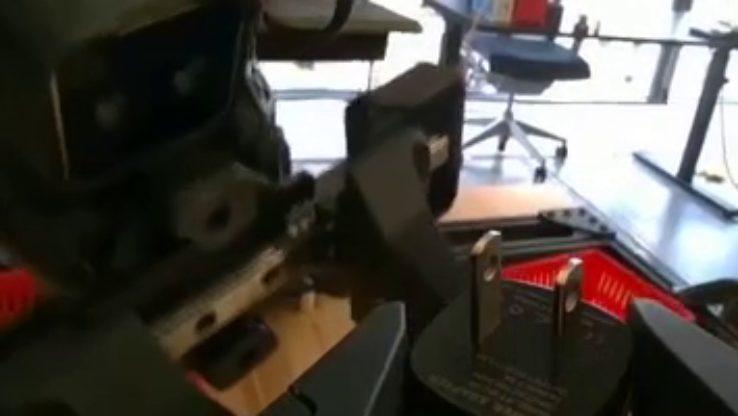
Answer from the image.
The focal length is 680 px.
Estimate how far from the lens the spot at pixel 603,350 is. Measure in cm. No need to be exact. -> 10 cm or so.
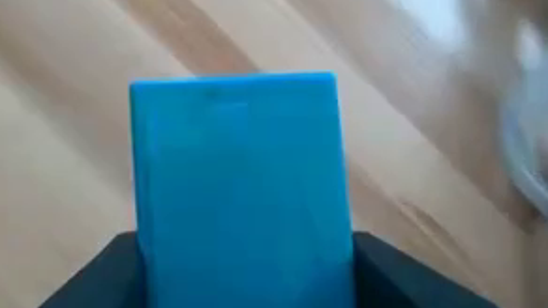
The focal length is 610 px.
Estimate how far from the lens the spot at pixel 25,179 is. Measure in cm. No need to be exact. -> 16 cm or so.
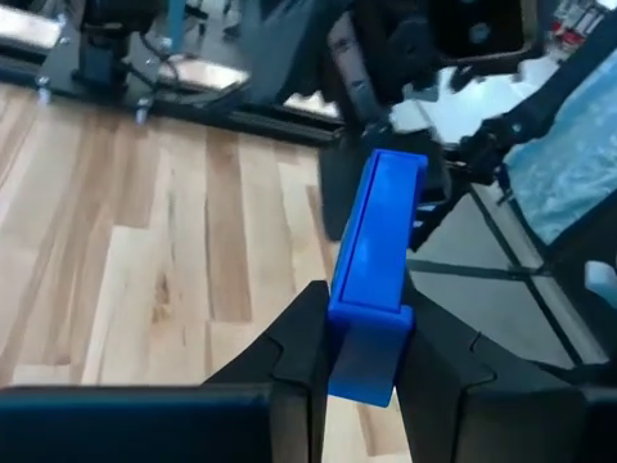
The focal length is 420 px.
Estimate how far from the lens the spot at pixel 284,37 is. Measure in cm. No need to be exact. -> 14 cm or so.
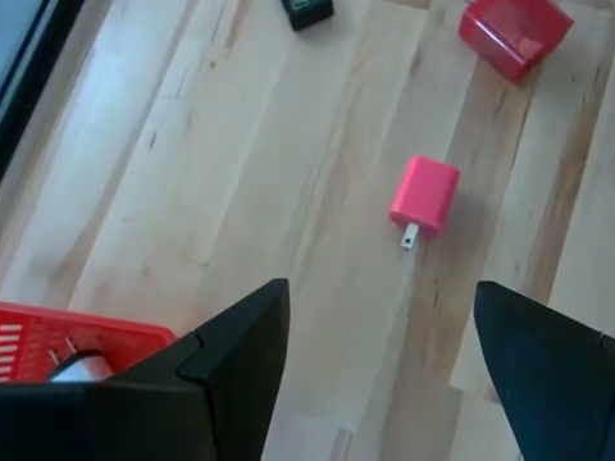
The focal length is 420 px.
Estimate how far from the lens the spot at pixel 188,174 is. Measure in cm. No need to be exact. -> 32 cm or so.
